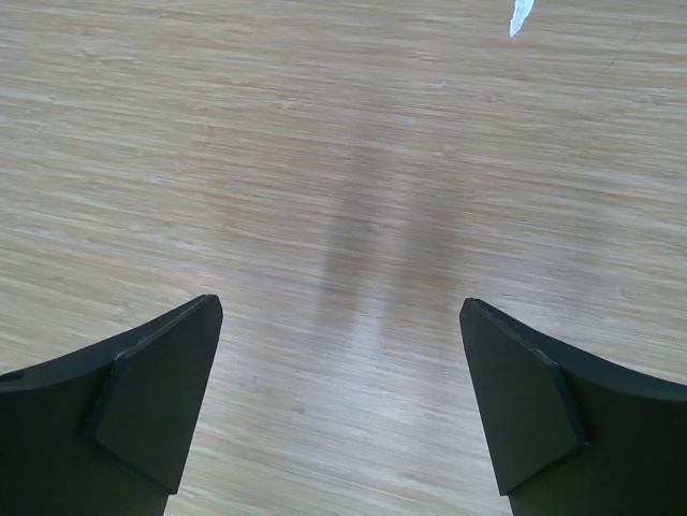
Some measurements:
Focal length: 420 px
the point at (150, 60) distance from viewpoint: 28.8 cm
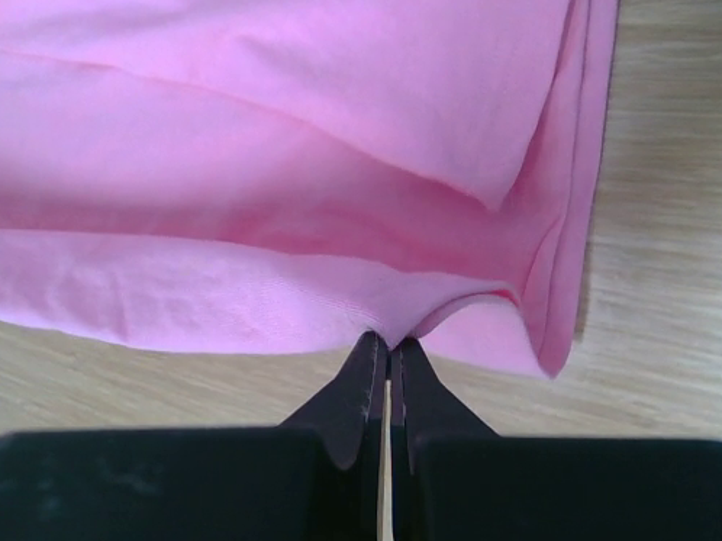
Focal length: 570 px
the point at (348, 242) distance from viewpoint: 25.6 cm
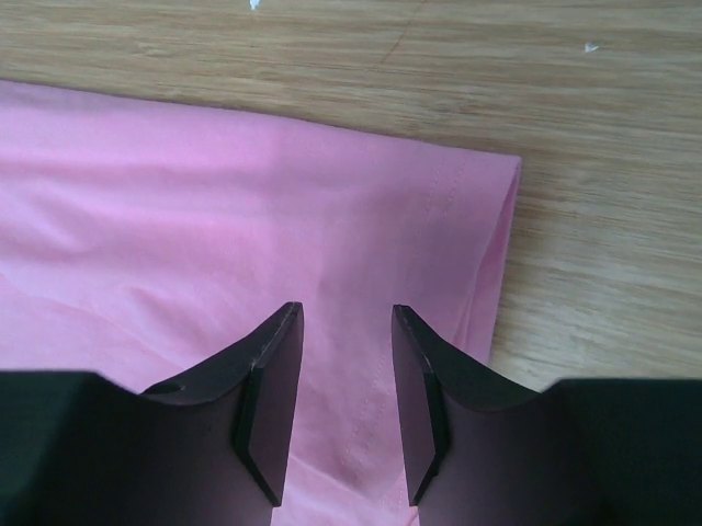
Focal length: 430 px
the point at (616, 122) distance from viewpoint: 13.0 cm
